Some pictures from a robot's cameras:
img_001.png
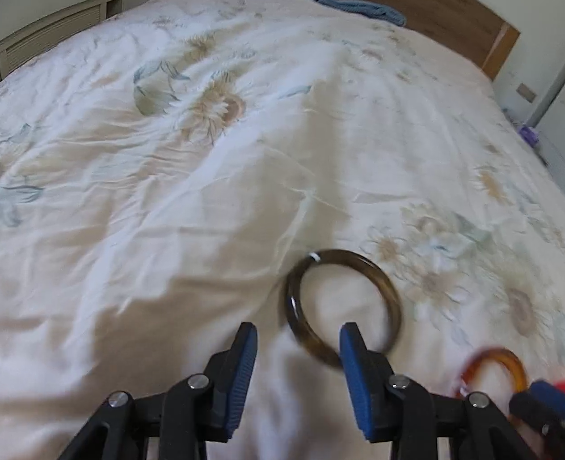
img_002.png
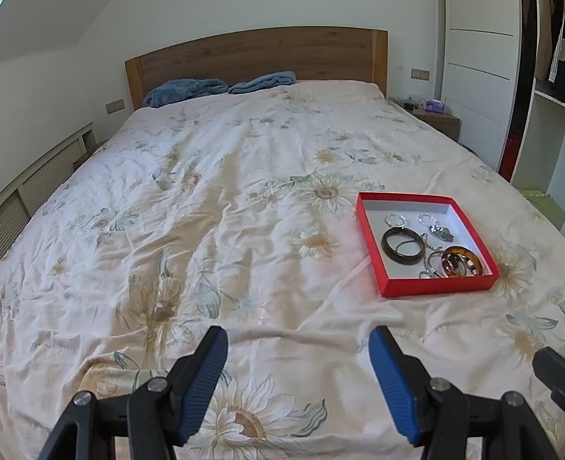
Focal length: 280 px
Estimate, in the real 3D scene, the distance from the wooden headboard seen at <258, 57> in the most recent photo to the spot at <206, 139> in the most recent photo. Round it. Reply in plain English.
107 centimetres
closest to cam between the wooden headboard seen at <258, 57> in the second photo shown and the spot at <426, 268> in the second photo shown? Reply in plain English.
The spot at <426, 268> in the second photo shown sits closer.
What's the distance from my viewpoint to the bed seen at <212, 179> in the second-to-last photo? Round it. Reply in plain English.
Around 16 centimetres.
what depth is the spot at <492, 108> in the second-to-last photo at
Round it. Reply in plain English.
I'd say 73 centimetres.
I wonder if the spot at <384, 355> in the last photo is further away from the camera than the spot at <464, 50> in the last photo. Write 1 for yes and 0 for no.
0
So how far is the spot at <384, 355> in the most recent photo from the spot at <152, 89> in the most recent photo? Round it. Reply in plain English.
I get 213 centimetres.
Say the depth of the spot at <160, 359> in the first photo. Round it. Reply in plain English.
The spot at <160, 359> in the first photo sits about 11 centimetres away.
